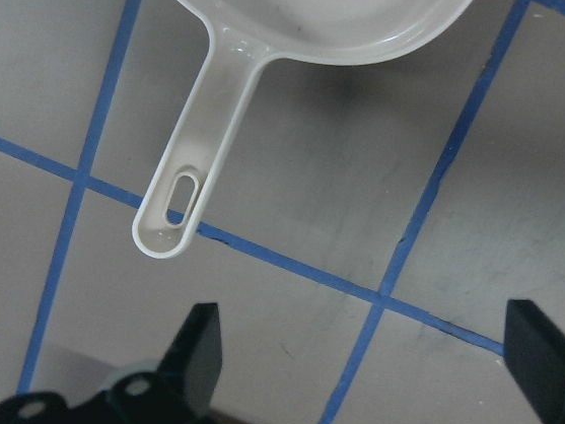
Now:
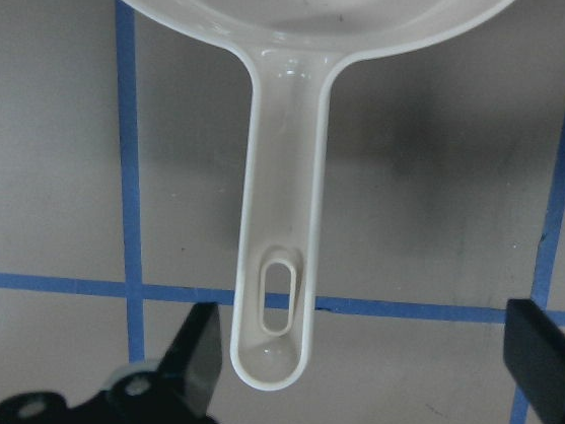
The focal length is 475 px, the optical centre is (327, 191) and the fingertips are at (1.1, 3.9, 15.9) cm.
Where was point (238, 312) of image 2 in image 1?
[147, 198]
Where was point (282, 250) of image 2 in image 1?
[194, 170]
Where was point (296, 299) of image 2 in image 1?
[193, 206]
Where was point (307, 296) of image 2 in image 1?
[200, 203]
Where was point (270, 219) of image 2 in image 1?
[192, 145]
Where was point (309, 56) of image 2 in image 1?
[256, 43]
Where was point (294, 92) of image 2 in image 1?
[239, 65]
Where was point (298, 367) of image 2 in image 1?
[177, 247]
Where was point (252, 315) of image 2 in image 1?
[158, 207]
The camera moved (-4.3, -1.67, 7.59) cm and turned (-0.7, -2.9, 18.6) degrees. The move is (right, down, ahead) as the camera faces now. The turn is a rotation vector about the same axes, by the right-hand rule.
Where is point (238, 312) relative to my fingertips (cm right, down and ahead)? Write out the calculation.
Same point in image 1: (147, 198)
Lens distortion: small
Without the rotation = (147, 198) rotated by (0.7, 2.9, -18.6) degrees = (184, 244)
Disparity in y = 244 - 312 = -68 px
Pixels from centre = 244 - 191 = 53 px
Depth = (focal length × move down - pixels from centre × move ahead) / disparity = (475 × (-1.67) - 53 × 7.59) / (-68) = (-793.25 - 402.27) / (-68) = -1195.52 / (-68) = 17.6 cm
Right of the camera = (x - centre x) × depth / focal length = (238 - 327) × 17.6 / 475 = -3.3 cm
Down from the camera = (y - centre y) × depth / focal length = (312 - 191) × 17.6 / 475 = 4.5 cm
From the fingertips = (right, down, depth) - fingertips = (-3.3, 4.5, 17.6) - (1.1, 3.9, 15.9) = (-4.4, 0.6, 1.7) cm
If I closed now, would that point be between the fingertips? maybe
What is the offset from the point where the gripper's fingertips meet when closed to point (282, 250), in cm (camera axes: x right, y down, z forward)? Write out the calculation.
Same point in image 1: (194, 170)
Lens distortion: small
Without the rotation = (194, 170) rotated by (0.7, 2.9, -18.6) degrees = (218, 204)
Disparity in x = 218 - 282 = -64 px
Pixels from centre = 218 - 327 = -109 px
Depth = (focal length × move right - pixels from centre × move ahead) / disparity = (475 × (-4.3) - (-109) × 7.59) / (-64) = (-2042.5 - (-827.31)) / (-64) = -1215.19 / (-64) = 19.0 cm
Right of the camera = (x - centre x) × depth / focal length = (282 - 327) × 19.0 / 475 = -1.8 cm
Down from the camera = (y - centre y) × depth / focal length = (250 - 191) × 19.0 / 475 = 2.4 cm
From the fingertips = (right, down, depth) - fingertips = (-1.8, 2.4, 19.0) - (1.1, 3.9, 15.9) = (-2.9, -1.5, 3.1) cm
If I closed now, would that point be between the fingertips? no
